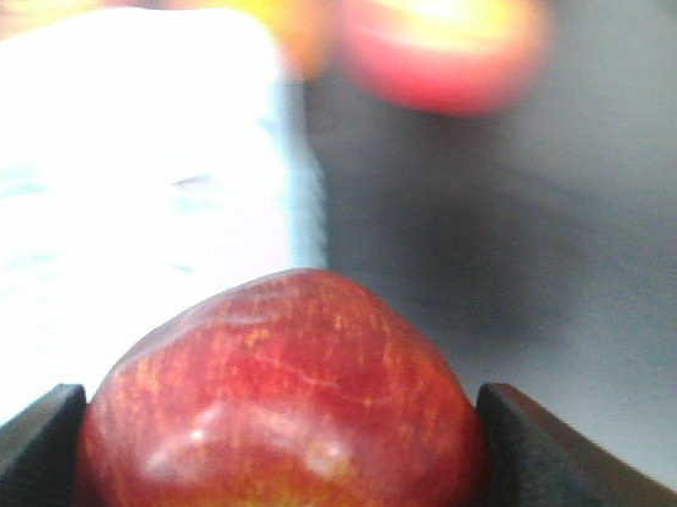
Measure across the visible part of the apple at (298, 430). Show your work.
Actual size ≈ 7.0 cm
Edges: (81, 430), (481, 430)
Apparent size = 481 - 81 = 400 px
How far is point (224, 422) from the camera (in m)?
0.094
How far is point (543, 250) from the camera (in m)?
0.332
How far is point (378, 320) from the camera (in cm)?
11.3
